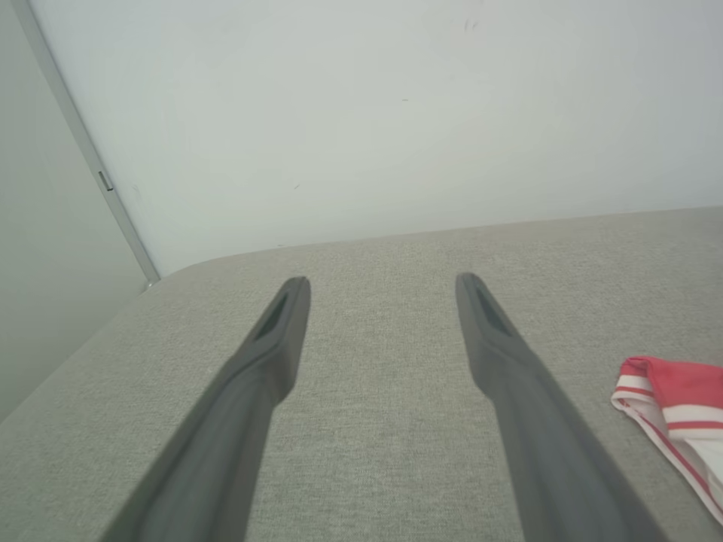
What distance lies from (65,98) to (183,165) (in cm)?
20.5

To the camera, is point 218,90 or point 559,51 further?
point 218,90

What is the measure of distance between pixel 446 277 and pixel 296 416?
0.195m

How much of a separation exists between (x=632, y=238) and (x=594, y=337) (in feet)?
0.613

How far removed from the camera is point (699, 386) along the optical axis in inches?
7.26

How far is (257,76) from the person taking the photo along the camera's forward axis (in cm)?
59.6

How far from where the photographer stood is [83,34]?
0.596 m

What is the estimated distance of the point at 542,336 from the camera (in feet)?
0.898

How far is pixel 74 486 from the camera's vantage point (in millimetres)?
256

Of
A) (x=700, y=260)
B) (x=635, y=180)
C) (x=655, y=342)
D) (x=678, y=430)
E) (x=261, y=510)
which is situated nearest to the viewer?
(x=678, y=430)

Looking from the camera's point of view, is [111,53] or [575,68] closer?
[575,68]

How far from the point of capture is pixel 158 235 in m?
0.785

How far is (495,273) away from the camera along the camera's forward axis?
0.362 m

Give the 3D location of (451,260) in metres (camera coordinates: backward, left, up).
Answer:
(-0.404, -0.101, 0.012)

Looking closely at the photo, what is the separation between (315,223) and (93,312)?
409 mm

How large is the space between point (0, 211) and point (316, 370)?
0.550 meters

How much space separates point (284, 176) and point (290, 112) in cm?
11.2

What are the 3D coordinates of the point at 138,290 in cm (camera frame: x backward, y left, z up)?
(-78.2, 43.9, -3.8)

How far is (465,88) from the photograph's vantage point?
556mm

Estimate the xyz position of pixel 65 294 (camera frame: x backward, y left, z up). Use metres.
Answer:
(-0.633, 0.473, -0.038)

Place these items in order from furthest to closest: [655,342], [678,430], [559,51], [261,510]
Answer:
[559,51]
[655,342]
[261,510]
[678,430]

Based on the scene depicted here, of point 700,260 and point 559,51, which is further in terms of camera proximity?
point 559,51

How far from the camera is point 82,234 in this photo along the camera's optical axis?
2.191 feet
